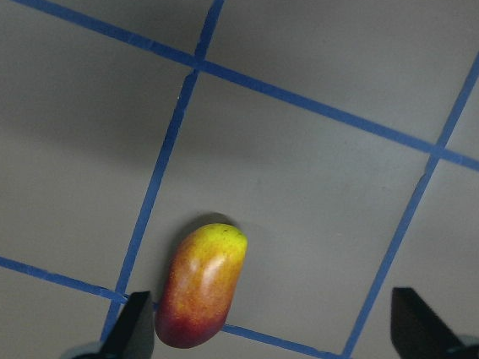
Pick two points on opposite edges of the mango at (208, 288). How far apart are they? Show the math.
Actual span ≈ 5.7 cm
Endpoints: (168, 276), (232, 295)
Span in pixels = √((232 − 168)² + (295 − 276)²) = 67 px
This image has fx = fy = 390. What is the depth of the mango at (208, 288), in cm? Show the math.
Depth = focal length × actual span ÷ span in pixels = 390 × 5.7 ÷ 67 = 33.2 cm
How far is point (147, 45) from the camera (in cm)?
33.1
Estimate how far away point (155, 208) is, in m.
0.36
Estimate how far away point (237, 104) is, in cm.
34.5
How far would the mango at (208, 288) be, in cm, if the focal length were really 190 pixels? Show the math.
Depth = focal length × actual span ÷ span in pixels = 190 × 5.7 ÷ 67 = 16.2 cm
